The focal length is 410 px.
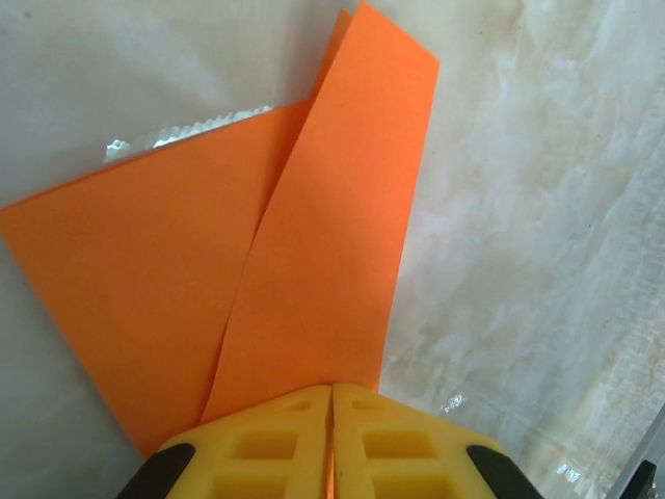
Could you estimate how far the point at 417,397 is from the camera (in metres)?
0.117

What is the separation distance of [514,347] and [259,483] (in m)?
0.121

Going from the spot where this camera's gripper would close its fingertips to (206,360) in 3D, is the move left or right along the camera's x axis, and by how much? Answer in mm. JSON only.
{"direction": "left", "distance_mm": 21}

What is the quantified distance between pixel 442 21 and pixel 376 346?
72 mm

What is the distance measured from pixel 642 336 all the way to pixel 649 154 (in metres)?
0.145

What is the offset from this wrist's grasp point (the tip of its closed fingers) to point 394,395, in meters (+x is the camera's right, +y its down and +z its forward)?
(0.018, 0.004, 0.016)

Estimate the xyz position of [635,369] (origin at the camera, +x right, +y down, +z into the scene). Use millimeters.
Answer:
(218, 82, 284)

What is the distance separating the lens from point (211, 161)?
63mm

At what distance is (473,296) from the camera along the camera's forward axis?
0.122m

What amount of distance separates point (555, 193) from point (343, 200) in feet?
0.320

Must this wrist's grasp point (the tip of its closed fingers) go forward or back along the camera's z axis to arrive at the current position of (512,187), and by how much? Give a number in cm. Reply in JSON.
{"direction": "forward", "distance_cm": 2.7}

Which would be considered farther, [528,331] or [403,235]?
[528,331]

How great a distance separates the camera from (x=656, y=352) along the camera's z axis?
0.315 m

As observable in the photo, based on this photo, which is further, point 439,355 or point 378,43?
point 439,355

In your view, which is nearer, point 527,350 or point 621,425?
point 527,350

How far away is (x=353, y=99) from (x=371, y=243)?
0.094 ft

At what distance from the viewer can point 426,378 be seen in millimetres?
118

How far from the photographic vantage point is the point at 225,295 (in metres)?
0.069

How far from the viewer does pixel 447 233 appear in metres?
0.106

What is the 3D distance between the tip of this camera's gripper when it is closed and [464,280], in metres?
0.053

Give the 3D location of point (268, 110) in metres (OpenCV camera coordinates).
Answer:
(-0.009, -0.023, 0.067)

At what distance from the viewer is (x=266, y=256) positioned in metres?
0.072

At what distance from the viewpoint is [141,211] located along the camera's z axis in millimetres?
58

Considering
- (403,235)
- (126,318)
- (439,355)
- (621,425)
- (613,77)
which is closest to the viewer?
(126,318)

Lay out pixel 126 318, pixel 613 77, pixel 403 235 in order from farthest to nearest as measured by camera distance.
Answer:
pixel 613 77, pixel 403 235, pixel 126 318

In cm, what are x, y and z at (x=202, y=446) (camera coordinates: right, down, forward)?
(-2.0, 3.0, 6.4)

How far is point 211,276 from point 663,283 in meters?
0.319
